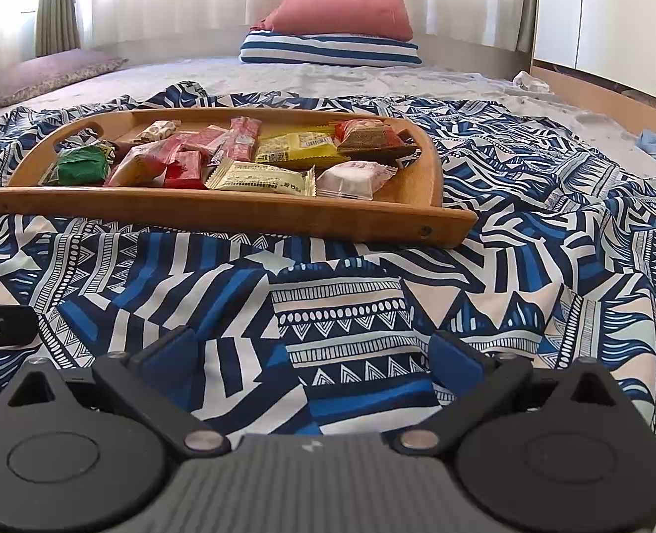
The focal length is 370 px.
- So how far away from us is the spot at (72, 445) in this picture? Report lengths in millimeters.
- That's 47 millimeters.
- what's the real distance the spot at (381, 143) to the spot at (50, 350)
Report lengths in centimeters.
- Just about 27.2 centimeters.
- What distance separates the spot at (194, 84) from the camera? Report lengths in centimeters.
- 50.0 centimeters or so.
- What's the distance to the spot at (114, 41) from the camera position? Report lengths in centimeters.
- About 131.7 centimeters from the camera.
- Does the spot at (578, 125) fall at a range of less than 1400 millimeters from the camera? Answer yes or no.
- Yes.
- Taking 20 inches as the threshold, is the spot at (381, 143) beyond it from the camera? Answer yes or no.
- No.
